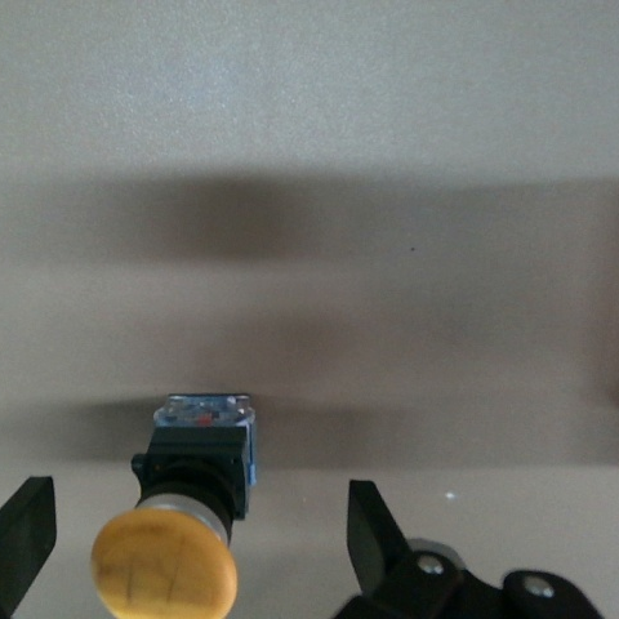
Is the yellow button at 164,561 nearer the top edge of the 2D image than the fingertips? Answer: No
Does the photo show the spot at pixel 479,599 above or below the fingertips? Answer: Below
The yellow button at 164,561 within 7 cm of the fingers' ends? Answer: Yes
